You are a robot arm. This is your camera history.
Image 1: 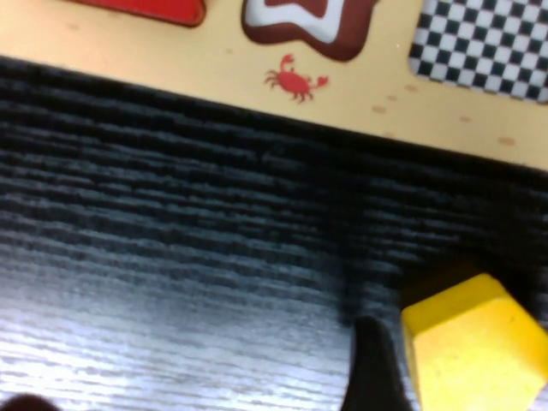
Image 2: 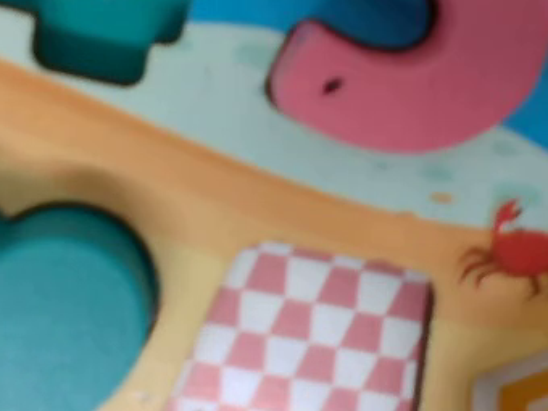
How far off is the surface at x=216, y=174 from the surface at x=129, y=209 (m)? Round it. 0.01 m
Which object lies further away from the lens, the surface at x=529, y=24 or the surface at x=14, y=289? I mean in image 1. the surface at x=14, y=289
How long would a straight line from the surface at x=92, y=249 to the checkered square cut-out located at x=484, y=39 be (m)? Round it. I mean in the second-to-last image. 0.10 m
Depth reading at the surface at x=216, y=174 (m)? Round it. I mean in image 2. 0.11 m
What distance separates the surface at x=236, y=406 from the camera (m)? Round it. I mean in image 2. 0.13 m
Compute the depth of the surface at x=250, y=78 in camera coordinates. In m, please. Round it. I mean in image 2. 0.11 m
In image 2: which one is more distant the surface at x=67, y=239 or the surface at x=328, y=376 the surface at x=328, y=376
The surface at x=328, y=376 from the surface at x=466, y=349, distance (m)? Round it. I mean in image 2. 0.02 m
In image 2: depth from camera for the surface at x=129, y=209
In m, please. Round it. 0.11 m
